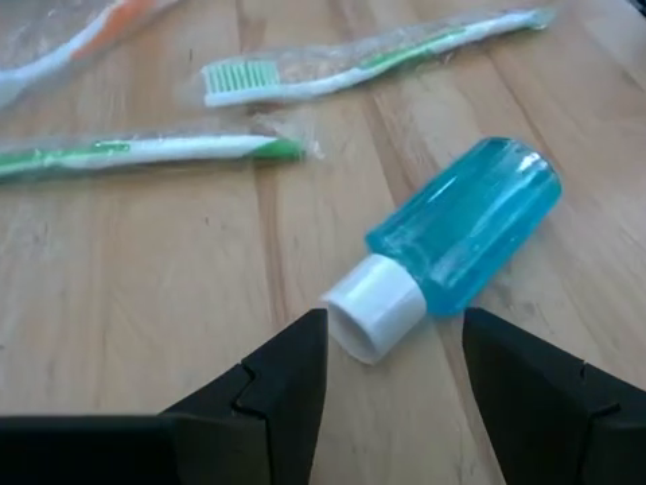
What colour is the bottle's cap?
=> White
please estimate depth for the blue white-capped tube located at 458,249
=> approx. 12.1 cm
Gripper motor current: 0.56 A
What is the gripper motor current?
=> 0.56 A
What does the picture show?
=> A black gripper is open near a small bottle of blue liquid on a wooden surface, with plastic-wrapped toothbrushes nearby.
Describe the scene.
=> A small clear bottle of blue liquid with a white cap lies on its side on a wooden surface, just beyond two black gripper fingers. Behind it are toothbrushes in clear plastic wrappers, two with green and white handles, and another wrapped white and orange item is partly in view at the top left.
